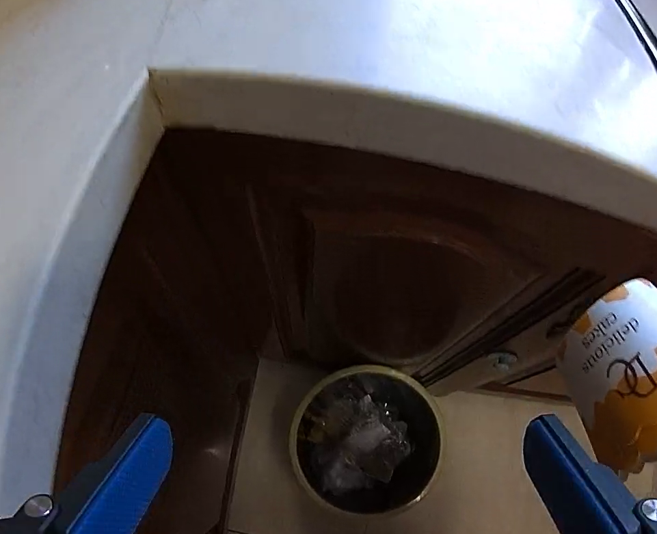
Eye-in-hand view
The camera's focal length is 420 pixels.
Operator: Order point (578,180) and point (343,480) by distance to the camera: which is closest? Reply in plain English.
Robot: The closer one is point (578,180).
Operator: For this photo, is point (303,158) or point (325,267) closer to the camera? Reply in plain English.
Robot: Point (303,158), I think.
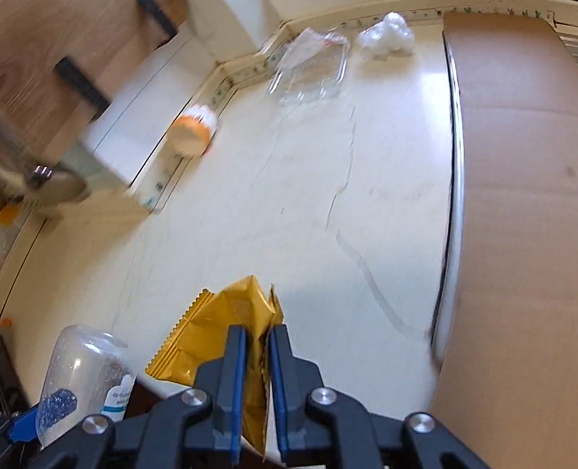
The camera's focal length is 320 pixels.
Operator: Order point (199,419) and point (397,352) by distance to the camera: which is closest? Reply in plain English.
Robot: The closer one is point (199,419).
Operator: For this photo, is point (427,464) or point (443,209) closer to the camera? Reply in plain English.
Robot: Point (427,464), I think.
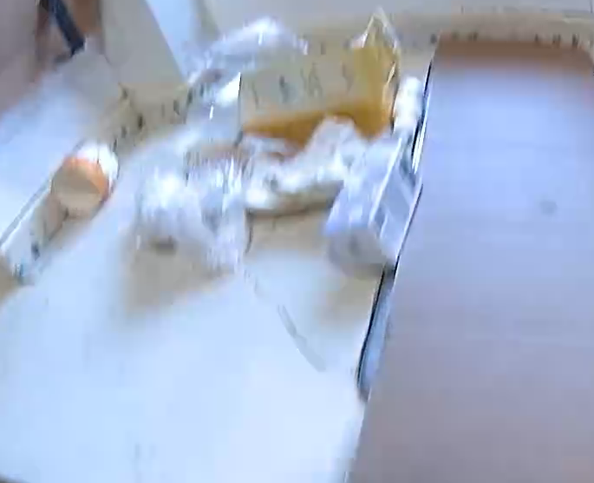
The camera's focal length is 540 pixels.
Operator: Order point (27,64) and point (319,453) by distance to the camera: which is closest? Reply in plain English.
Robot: The closer one is point (319,453).
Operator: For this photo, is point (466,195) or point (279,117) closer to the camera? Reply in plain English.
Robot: Point (466,195), I think.
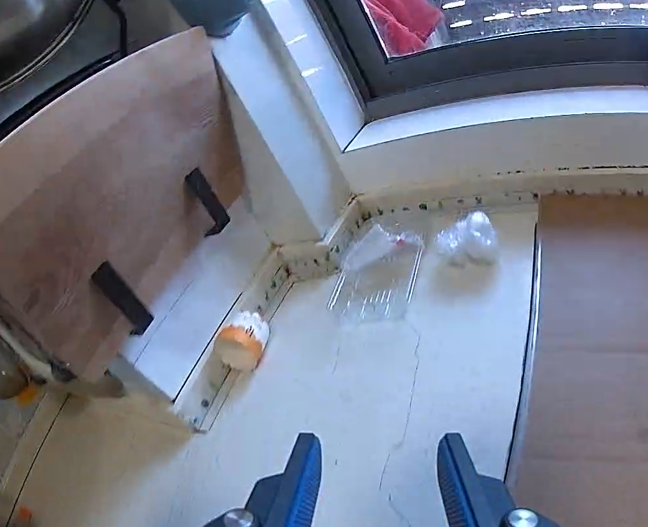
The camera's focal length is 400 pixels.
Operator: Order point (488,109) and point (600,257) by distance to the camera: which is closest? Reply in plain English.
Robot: The closer one is point (600,257).
